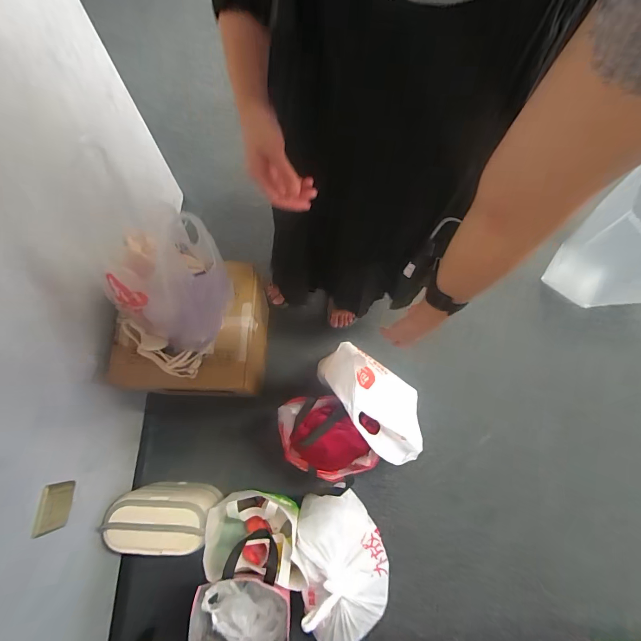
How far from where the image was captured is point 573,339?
47.91 inches

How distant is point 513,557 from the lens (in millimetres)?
1041

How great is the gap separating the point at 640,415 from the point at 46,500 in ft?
5.25

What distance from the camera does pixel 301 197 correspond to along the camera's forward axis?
1.462 feet

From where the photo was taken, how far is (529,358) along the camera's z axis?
121.8 centimetres

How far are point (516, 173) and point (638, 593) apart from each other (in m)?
1.38

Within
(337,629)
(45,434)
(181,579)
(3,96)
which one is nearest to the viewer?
(3,96)

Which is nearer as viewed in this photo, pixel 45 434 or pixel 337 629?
pixel 45 434

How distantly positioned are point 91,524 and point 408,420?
0.81 meters

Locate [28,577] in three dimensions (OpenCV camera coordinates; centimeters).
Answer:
(-50.9, 44.8, 59.5)

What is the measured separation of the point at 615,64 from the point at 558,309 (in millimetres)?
1297

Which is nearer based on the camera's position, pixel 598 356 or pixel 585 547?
pixel 585 547

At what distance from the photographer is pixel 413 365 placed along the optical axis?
117.5 centimetres

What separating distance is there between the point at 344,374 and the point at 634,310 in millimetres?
1102

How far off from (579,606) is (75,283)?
1549 millimetres

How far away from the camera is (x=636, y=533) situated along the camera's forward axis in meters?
1.07

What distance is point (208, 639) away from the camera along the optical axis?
82.0 centimetres

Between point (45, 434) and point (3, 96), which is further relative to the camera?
point (45, 434)

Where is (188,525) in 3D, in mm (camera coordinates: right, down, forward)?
(-318, 494, 825)

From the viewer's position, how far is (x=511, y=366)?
1.22 metres

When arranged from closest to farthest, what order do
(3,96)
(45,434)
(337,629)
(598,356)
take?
1. (3,96)
2. (45,434)
3. (337,629)
4. (598,356)

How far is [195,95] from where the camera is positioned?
1.23 meters

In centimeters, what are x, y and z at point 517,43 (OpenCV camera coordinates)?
(20.3, -28.4, 34.6)
